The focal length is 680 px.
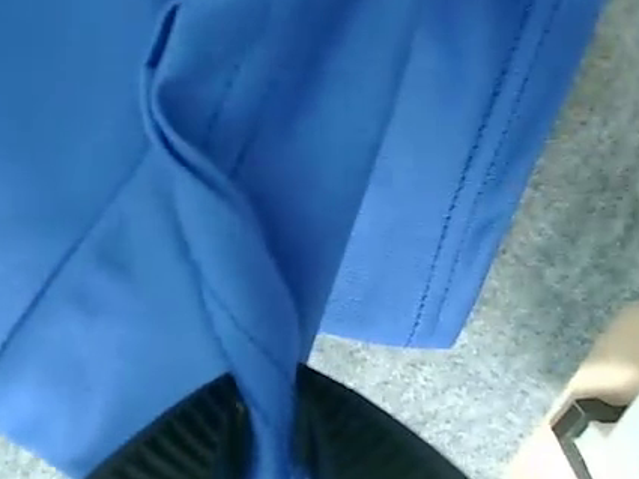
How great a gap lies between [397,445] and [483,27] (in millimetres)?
96

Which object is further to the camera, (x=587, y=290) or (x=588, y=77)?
(x=587, y=290)

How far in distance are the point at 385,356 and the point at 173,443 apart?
0.345 feet

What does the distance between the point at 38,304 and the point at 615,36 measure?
157 mm

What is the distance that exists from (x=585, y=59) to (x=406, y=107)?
5.1 cm

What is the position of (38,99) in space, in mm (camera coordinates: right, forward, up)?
(-62, 151, 31)

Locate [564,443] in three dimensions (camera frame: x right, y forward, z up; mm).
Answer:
(79, 219, -66)

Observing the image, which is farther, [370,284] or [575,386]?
[575,386]

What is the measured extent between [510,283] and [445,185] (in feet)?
0.15

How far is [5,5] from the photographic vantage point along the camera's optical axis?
144 millimetres

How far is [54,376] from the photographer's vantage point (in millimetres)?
166

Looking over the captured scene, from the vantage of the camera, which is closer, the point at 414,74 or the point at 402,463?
the point at 402,463

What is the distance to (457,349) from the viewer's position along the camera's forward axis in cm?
20.3

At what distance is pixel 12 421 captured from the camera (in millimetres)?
170

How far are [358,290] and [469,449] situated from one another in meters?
0.08

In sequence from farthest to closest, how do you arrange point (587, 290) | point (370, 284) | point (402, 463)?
point (587, 290), point (370, 284), point (402, 463)

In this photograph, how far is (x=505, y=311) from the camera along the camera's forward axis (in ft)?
0.66

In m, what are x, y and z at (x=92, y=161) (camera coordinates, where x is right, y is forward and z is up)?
(-0.052, 0.157, 0.018)

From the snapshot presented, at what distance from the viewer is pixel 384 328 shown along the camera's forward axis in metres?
0.18

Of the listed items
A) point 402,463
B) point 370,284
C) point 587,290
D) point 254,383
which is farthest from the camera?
point 587,290

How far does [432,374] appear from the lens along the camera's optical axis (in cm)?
20.5

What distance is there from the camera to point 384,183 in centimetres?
16.6

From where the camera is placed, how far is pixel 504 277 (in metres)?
0.20
